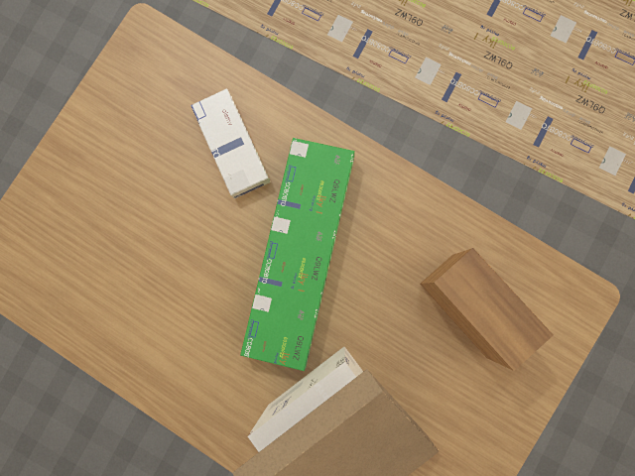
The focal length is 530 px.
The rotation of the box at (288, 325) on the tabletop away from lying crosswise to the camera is 77°.
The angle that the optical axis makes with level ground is 84°.
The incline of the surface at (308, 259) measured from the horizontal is 0°.
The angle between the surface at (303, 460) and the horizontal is 55°.
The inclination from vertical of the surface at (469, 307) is 90°.
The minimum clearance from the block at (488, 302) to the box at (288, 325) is 9 centimeters.
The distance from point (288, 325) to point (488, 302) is 17 centimeters.
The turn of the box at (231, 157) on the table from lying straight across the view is 65°.
